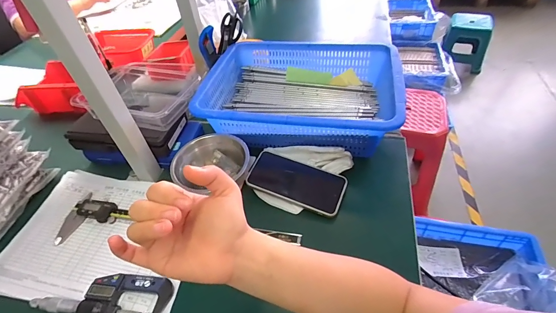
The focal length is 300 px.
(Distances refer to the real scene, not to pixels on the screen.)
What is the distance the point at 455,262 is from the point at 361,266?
58.1 cm

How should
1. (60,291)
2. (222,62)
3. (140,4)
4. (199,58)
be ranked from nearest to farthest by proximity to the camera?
(60,291) < (222,62) < (199,58) < (140,4)

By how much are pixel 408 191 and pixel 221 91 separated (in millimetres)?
382

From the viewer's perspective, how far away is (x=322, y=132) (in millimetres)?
488

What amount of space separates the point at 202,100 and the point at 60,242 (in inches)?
12.46

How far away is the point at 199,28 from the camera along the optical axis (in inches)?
24.80

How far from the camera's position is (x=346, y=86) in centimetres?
61.0

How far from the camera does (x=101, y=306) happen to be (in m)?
0.384

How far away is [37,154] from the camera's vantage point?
542mm

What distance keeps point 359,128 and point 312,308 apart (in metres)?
0.271

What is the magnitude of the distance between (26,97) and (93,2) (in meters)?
0.585

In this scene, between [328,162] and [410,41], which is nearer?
[328,162]

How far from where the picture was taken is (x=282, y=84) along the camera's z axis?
62.7cm

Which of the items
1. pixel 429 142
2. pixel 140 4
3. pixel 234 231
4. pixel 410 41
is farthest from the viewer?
pixel 410 41

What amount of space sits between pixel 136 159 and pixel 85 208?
0.376ft

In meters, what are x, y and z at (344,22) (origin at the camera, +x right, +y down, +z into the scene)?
(0.393, -0.790, 1.780)

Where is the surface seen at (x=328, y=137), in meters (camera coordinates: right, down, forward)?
(0.084, -0.032, 0.498)

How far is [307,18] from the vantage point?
6.784ft

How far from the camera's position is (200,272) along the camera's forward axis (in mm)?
257

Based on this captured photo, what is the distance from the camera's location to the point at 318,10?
199.3 centimetres

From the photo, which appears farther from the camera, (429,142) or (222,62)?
(429,142)

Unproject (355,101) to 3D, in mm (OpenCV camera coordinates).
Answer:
(146, -105, 570)

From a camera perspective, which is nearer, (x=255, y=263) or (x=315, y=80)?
(x=255, y=263)
